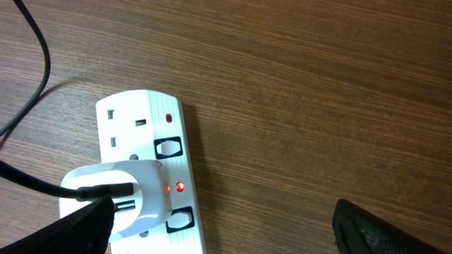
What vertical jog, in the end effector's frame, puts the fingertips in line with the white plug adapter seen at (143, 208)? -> Down: 1.2in
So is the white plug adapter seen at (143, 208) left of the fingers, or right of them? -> Left
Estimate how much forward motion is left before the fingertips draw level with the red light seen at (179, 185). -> About 2.7in
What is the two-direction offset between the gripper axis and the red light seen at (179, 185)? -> Left: 1.3in / down: 1.7in
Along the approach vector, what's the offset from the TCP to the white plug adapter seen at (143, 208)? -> About 1.3in
